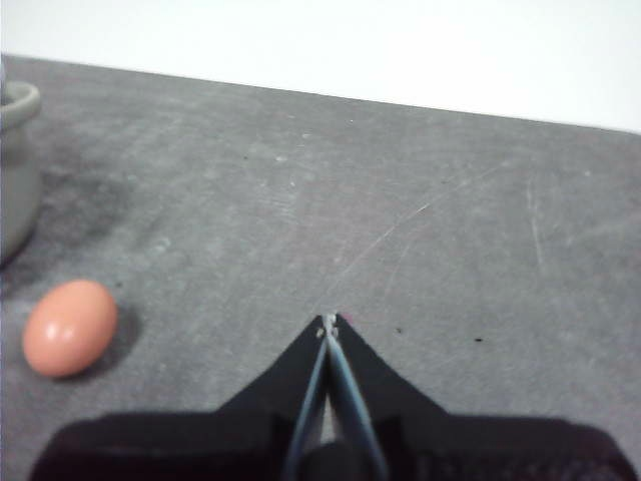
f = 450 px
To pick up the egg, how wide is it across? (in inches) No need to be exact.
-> 2 inches.
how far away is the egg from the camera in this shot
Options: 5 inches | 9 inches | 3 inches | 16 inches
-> 9 inches
